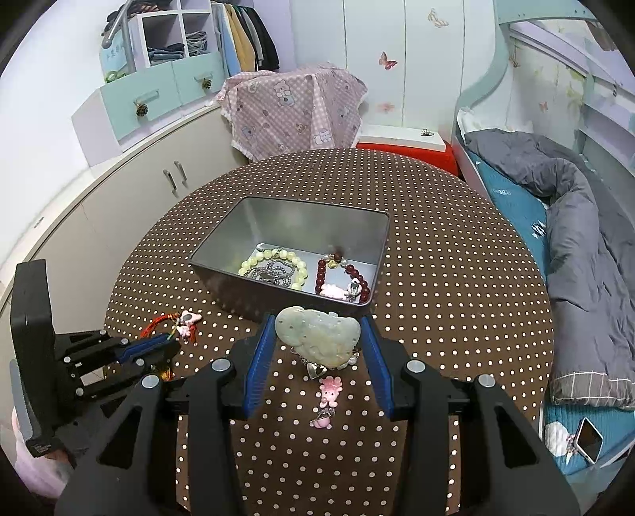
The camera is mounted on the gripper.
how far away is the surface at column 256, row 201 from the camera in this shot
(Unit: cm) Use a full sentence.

Looking through the camera, the surface at column 256, row 201 is about 23.0 cm away.

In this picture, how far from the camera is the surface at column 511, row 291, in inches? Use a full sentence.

The z-distance from the camera to the surface at column 511, row 291 is 7.8 in.

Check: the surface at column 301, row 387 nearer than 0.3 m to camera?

yep

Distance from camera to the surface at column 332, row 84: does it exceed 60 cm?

yep

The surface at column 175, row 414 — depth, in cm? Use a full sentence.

The surface at column 175, row 414 is at a depth of 6.1 cm.

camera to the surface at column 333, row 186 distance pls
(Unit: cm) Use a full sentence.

From the lens, the surface at column 333, row 186 is about 35.4 cm away.

